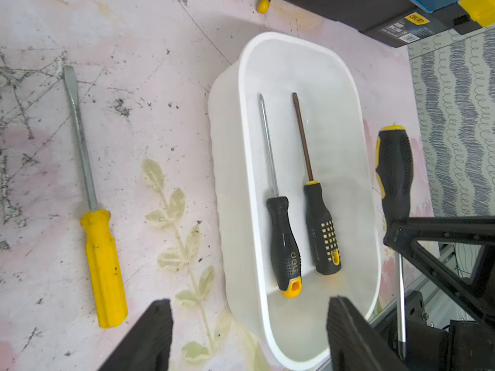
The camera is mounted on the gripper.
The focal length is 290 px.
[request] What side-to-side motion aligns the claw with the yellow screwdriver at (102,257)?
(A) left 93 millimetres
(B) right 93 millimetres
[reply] A
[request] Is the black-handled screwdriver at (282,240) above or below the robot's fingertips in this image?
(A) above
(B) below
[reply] A
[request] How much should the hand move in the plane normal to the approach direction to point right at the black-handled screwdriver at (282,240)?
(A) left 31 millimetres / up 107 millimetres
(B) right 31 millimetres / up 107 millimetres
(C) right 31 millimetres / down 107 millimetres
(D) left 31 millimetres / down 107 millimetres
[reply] C
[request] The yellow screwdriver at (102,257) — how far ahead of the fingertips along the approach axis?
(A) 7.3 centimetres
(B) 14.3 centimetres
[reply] A
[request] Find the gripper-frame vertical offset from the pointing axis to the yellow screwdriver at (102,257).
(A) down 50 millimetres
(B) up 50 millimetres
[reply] A
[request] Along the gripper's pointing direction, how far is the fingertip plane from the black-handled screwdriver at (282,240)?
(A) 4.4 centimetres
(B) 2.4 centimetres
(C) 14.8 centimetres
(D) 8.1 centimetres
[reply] C
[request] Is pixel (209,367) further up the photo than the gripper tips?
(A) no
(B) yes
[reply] A
